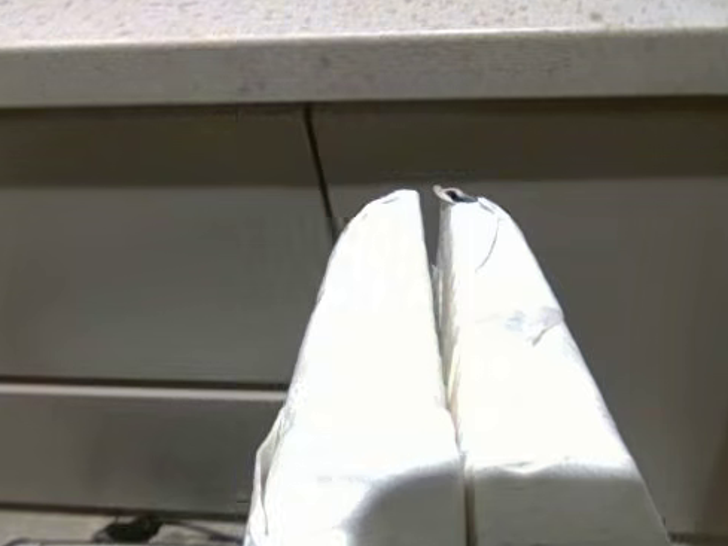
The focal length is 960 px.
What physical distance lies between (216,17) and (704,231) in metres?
0.281

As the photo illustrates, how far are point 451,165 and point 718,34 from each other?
14.6 cm

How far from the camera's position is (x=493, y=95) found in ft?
1.370

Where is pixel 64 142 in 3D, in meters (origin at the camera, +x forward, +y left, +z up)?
(0.506, 0.160, 0.070)

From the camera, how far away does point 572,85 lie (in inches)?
16.21

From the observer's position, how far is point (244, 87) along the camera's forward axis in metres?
0.426

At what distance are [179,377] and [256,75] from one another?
0.403m

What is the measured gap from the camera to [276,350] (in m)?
0.713

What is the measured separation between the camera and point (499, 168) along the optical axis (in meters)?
0.488

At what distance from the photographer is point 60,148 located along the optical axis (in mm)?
510

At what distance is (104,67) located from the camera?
0.427 meters

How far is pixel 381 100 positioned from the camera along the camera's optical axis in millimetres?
452

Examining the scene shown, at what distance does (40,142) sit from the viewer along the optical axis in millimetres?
509

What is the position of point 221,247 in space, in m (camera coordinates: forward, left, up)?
(0.589, 0.089, 0.016)

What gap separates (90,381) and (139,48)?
442mm

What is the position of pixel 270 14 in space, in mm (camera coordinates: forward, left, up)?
(416, 42, 113)
